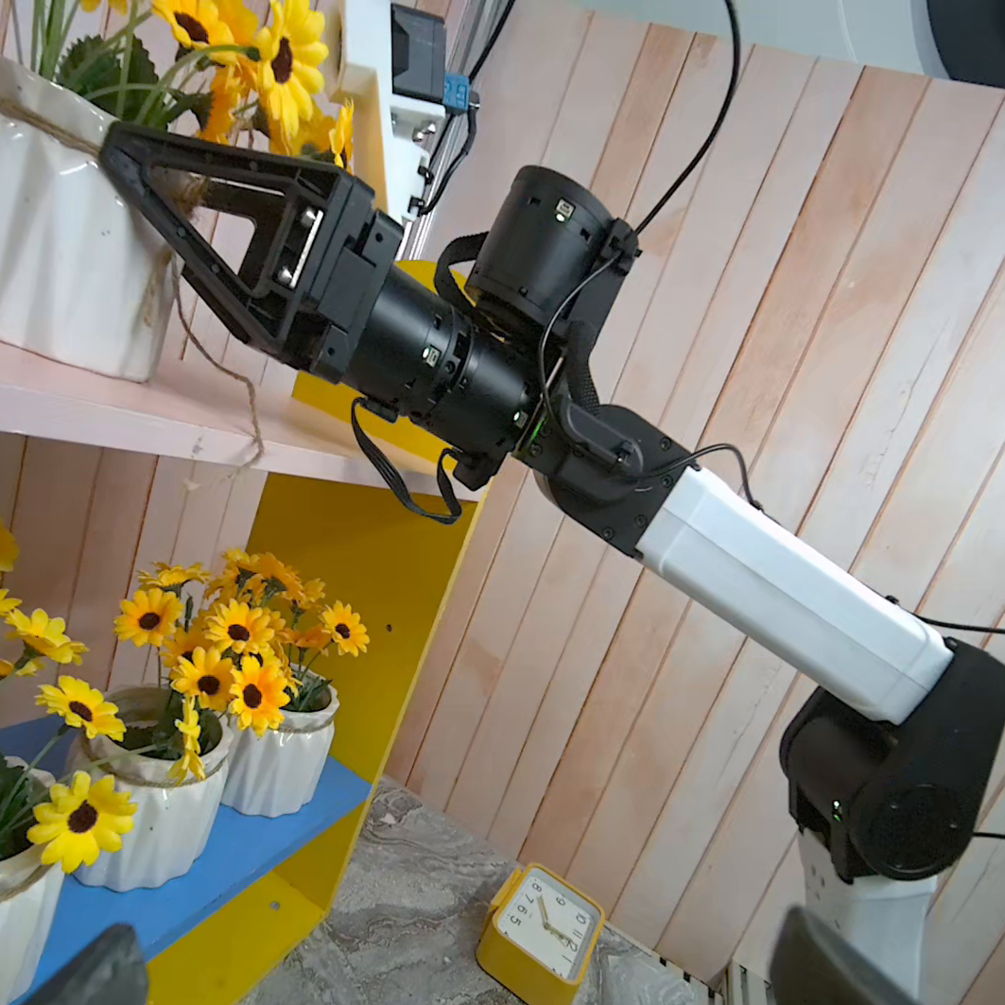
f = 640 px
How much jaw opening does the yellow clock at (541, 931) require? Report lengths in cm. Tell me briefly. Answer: The yellow clock at (541, 931) has a width of 10.6cm.
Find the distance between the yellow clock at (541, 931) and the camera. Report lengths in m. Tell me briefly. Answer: The yellow clock at (541, 931) appears at a camera distance of 0.633m.
